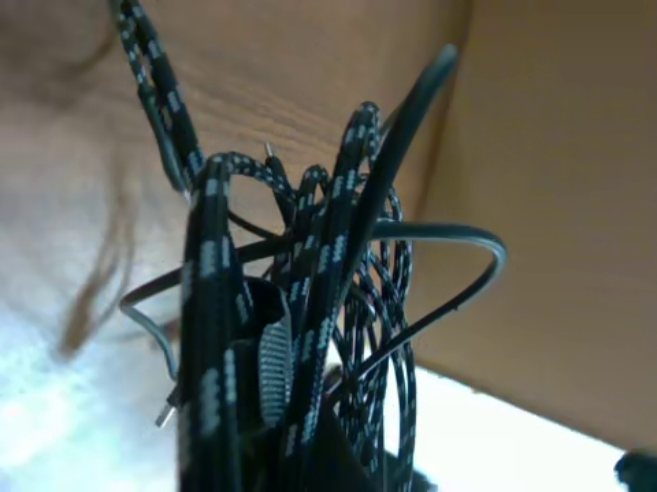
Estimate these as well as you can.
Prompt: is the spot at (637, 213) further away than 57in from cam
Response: no

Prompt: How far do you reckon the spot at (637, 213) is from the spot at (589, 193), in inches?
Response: I get 3.4in.

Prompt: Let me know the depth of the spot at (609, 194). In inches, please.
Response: I'd say 34.0in.

